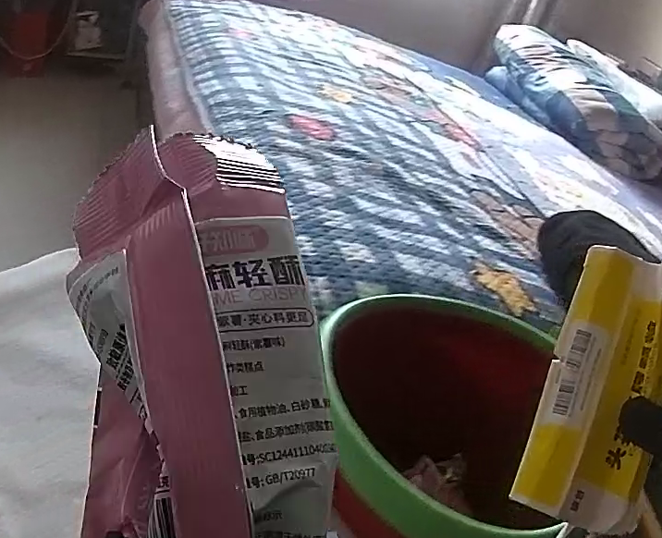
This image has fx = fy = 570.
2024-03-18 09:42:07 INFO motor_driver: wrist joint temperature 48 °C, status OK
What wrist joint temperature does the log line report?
48 °C
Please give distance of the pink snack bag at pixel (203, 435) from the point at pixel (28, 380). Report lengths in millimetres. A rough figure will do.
321 millimeters
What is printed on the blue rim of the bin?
The bin's rim is green, not blue, and has no visible print.
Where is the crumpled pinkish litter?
It is inside the bin, near the bottom.
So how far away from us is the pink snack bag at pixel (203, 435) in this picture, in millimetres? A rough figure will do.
97 millimeters
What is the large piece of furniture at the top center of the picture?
It is a bed with a patterned cover.
